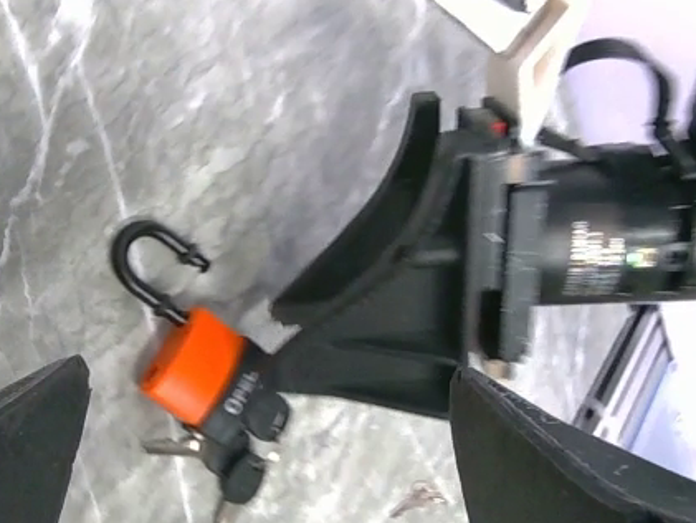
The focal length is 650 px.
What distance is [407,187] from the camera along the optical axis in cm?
28.0

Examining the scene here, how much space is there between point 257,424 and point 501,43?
176 mm

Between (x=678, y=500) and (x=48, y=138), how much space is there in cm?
22.7

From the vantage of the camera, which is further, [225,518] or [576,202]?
[225,518]

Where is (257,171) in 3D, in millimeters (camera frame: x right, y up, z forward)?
(-43, 42, 305)

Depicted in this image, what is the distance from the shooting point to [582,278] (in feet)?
0.78

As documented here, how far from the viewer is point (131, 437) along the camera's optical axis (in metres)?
0.25

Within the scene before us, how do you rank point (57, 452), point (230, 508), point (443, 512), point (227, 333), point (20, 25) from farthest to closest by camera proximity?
point (443, 512), point (230, 508), point (227, 333), point (20, 25), point (57, 452)

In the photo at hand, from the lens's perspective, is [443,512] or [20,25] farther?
[443,512]

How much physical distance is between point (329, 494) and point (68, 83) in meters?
0.23

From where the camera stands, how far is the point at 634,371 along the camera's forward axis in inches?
25.38

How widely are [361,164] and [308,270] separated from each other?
8.8 centimetres

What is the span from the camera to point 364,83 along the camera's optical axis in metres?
0.36

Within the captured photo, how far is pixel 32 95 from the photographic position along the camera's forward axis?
228 mm

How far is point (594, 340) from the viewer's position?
1.911ft

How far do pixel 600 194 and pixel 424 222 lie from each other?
0.230ft

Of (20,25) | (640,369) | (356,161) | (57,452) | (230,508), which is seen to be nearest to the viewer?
(57,452)

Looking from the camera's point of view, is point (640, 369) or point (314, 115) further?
point (640, 369)

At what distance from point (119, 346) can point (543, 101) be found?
180 mm

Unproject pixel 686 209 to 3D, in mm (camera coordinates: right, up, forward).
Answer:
(117, 18, 236)

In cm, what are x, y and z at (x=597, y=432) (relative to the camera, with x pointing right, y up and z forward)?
(22.2, -15.3, 58.8)

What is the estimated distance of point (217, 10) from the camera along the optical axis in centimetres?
29.0

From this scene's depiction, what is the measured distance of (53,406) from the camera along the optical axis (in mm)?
122
